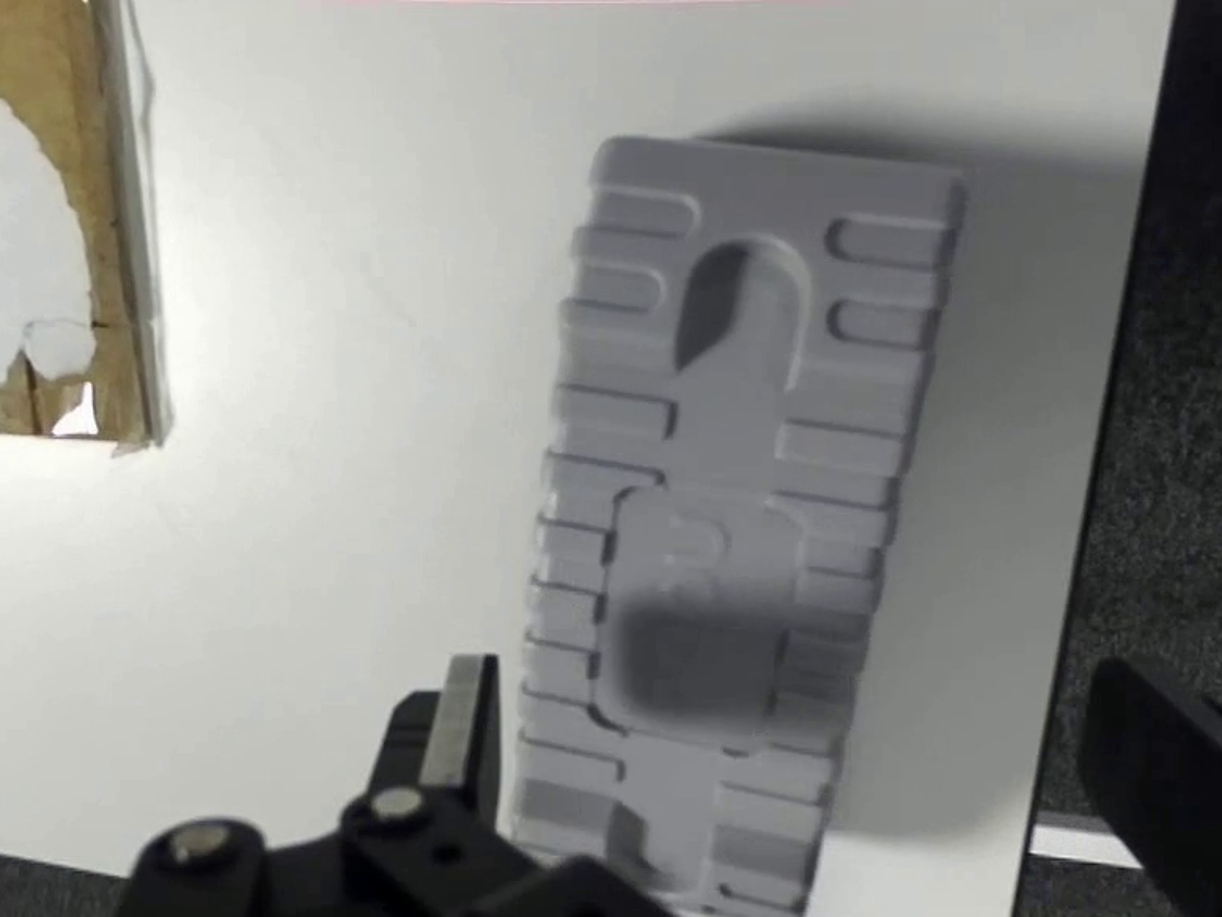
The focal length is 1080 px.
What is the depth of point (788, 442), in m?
0.155
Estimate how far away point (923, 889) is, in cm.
23.0
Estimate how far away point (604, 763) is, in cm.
17.7
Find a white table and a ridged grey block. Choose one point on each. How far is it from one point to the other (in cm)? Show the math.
White table: at (346, 519), depth ≈ 23.8 cm
Ridged grey block: at (724, 425), depth ≈ 15.8 cm
Offset across the image ≈ 7.3 cm
Depth offset = 23.8 - 15.8 = 8.0 cm
Distance = sqrt(offset across the image^2 + depth offset^2) = sqrt(7.3^2 + 8.0^2) = 10.8 cm
